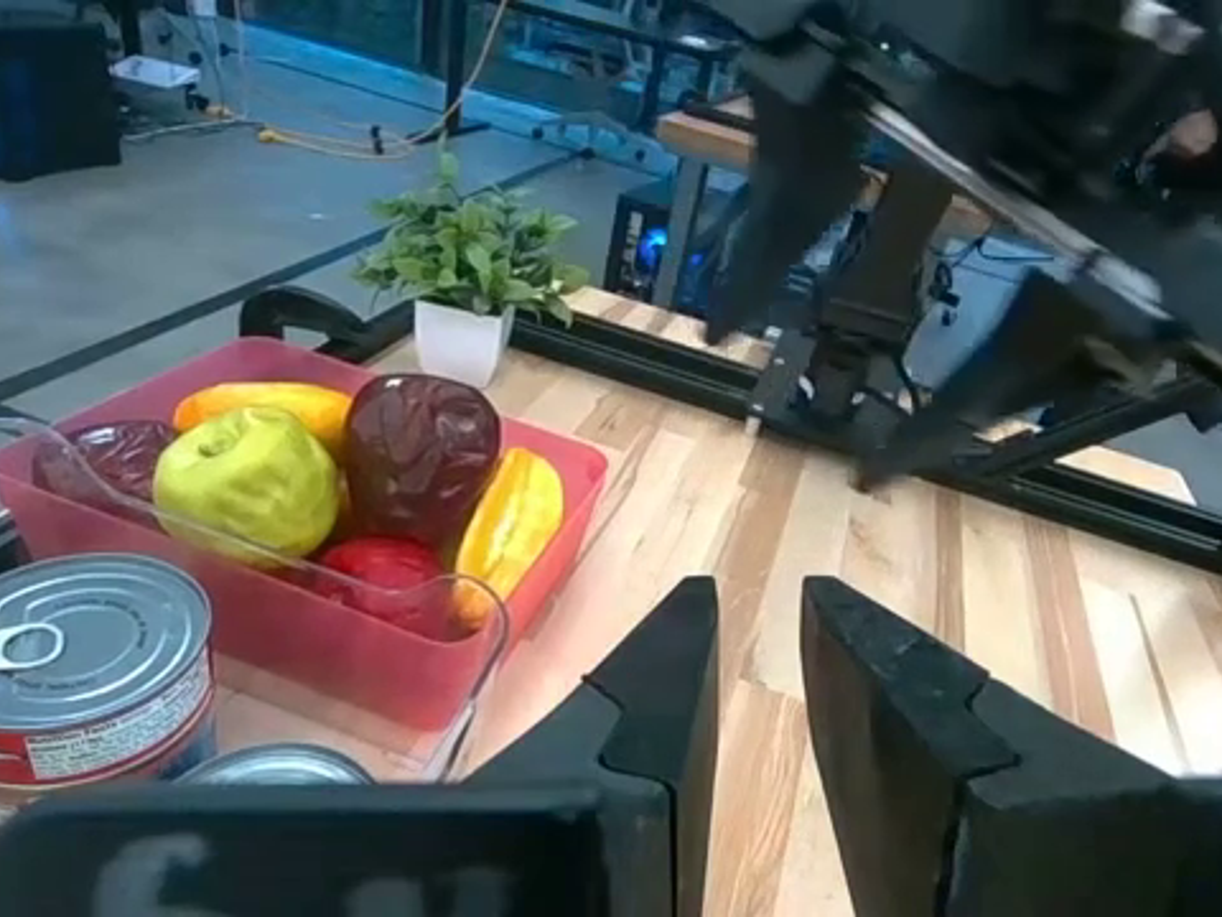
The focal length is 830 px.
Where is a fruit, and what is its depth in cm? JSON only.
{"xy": [248, 469], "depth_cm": 35.4}
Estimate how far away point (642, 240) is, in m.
2.55
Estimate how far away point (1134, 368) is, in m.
0.19
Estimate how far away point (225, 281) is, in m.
2.57
